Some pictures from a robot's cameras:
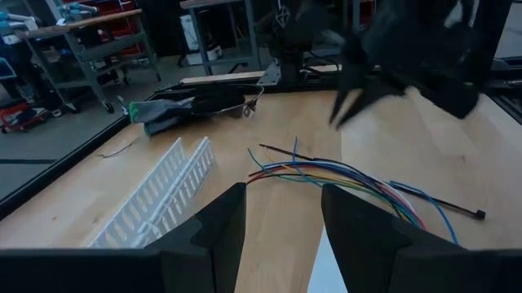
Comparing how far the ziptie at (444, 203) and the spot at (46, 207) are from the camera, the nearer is the ziptie at (444, 203).
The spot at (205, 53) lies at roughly 108 inches from the camera.
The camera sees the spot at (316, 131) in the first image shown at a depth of 18 inches.
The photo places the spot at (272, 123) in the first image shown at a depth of 20 inches.
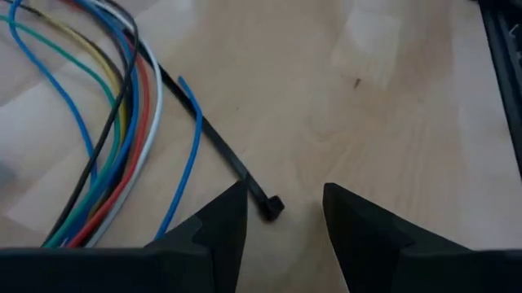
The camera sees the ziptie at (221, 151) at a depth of 5 inches.
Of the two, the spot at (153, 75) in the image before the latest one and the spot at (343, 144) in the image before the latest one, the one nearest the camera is the spot at (343, 144) in the image before the latest one.
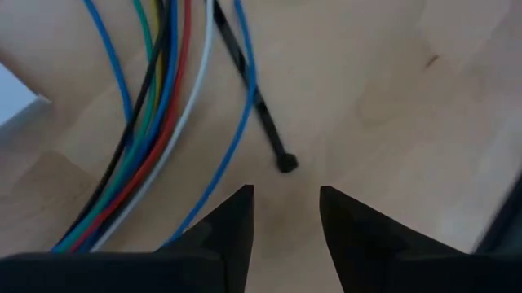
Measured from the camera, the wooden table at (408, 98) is 5 inches away.
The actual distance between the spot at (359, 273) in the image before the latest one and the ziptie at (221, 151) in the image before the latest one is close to 3 inches.
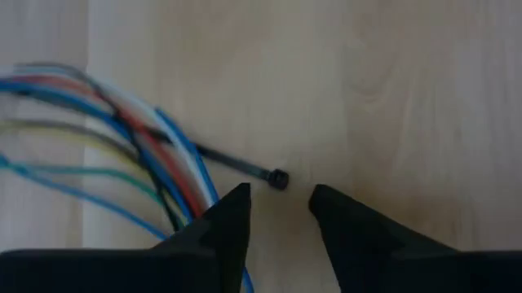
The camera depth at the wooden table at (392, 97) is 4 inches.
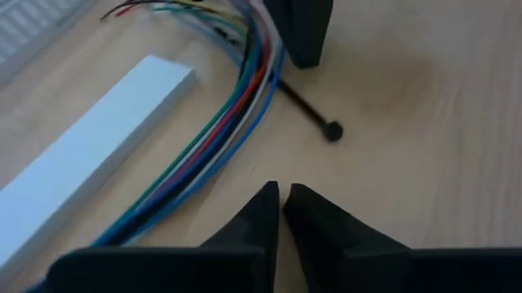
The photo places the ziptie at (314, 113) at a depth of 4 inches.
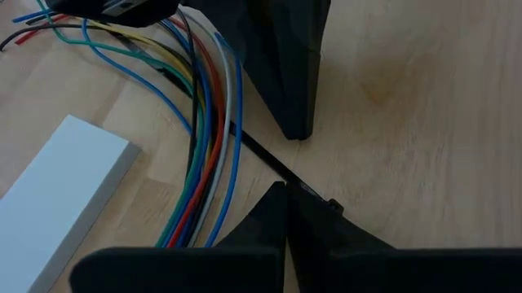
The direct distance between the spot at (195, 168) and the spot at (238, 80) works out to 2 inches.
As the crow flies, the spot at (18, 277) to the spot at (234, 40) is 5 inches.
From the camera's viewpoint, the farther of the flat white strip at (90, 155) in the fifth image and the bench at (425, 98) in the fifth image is the flat white strip.
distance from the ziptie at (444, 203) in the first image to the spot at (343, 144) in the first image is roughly 6 inches
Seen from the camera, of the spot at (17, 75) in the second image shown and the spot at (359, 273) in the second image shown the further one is the spot at (17, 75) in the second image shown.
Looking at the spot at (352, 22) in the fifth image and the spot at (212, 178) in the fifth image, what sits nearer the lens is the spot at (212, 178) in the fifth image.
